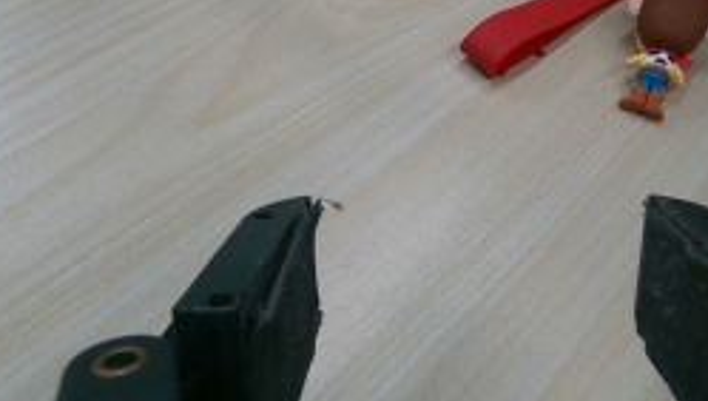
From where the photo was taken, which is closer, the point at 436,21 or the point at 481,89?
the point at 481,89

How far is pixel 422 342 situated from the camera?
0.541ft

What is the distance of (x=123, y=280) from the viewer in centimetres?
17.4

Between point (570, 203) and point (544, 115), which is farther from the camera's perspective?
point (544, 115)

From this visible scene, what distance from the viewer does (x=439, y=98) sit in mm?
217

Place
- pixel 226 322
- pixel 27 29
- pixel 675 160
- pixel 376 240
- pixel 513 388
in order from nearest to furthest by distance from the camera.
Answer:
pixel 226 322 < pixel 513 388 < pixel 376 240 < pixel 675 160 < pixel 27 29

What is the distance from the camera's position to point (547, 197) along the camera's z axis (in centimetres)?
19.3

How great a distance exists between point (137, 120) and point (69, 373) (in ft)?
0.496

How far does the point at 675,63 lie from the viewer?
0.220 m

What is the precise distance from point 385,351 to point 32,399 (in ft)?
0.277

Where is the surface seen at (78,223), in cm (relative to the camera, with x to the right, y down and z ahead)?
(-7.7, 0.6, 18.4)

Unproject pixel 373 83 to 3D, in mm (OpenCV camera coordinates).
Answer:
(8, -42, 221)

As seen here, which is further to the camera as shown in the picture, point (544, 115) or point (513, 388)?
point (544, 115)

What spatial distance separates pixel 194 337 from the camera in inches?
2.80

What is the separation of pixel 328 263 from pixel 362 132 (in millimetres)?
51

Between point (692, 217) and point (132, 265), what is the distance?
0.143 m

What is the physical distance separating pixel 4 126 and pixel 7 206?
31 millimetres

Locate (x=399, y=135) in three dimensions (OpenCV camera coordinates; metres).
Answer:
(0.016, -0.022, 0.207)

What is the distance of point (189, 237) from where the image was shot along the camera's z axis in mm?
182

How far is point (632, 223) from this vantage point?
18.8 cm

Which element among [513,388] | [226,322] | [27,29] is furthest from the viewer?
[27,29]

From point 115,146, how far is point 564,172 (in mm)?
144

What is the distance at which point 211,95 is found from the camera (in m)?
0.214
